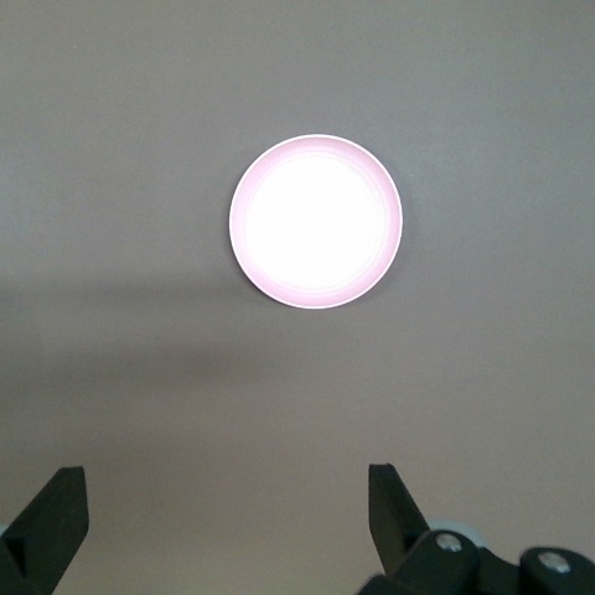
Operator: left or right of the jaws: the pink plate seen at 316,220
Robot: Right
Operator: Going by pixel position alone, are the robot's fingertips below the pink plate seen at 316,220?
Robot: Yes
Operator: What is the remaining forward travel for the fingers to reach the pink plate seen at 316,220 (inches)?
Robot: 16.4 inches
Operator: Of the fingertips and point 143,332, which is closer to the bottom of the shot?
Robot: The fingertips
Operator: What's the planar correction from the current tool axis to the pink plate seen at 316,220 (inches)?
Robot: Right: 3.2 inches, up: 4.2 inches
